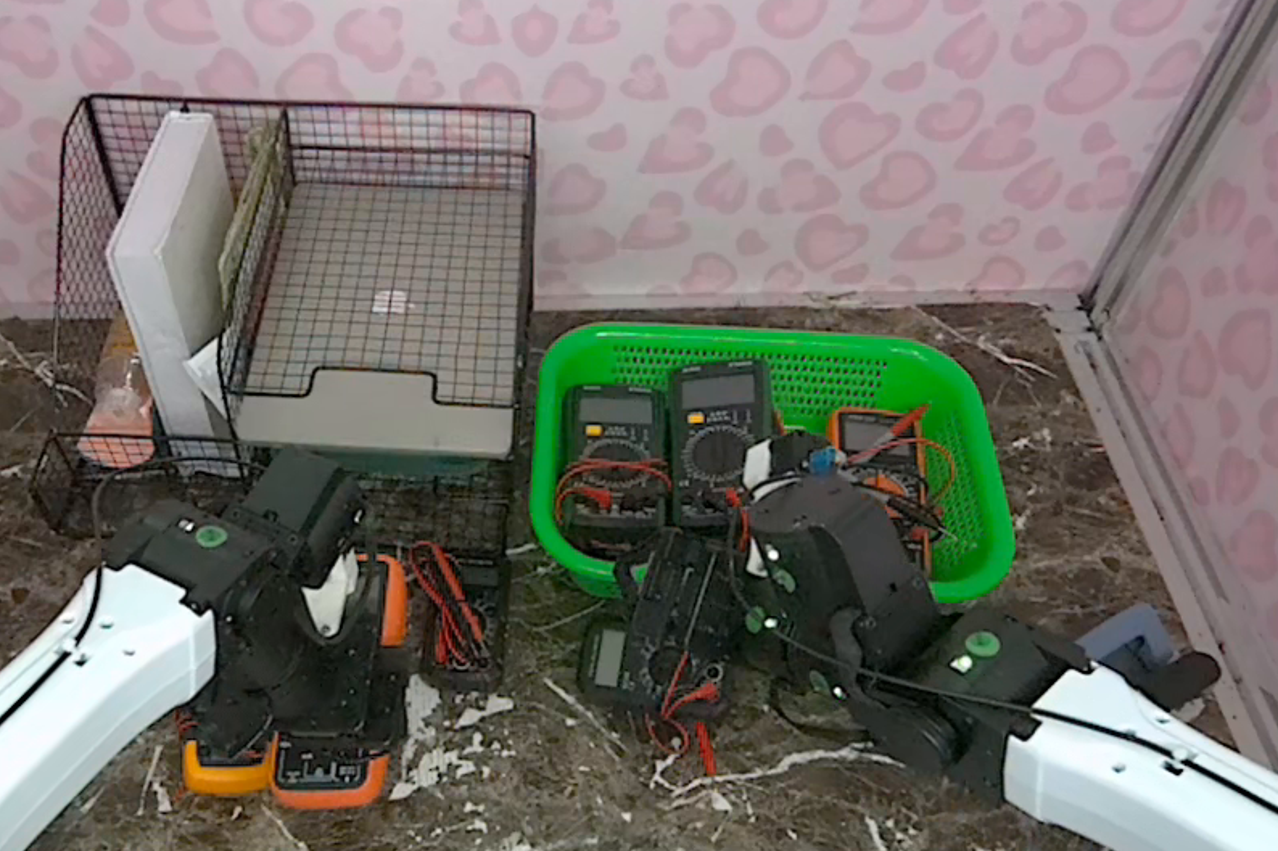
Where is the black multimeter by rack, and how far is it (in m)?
(459, 618), 0.953 m
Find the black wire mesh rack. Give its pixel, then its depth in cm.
(325, 309), 107.3 cm
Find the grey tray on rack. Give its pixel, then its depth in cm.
(377, 324), 105.3 cm
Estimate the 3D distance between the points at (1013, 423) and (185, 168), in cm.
78.9
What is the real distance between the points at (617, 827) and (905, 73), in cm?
69.2
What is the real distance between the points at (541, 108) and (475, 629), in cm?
46.9
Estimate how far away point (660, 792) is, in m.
0.908
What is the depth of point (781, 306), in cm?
124.0
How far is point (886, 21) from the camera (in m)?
1.032
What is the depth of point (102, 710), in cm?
51.0
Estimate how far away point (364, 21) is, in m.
1.032
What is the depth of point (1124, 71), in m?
1.073
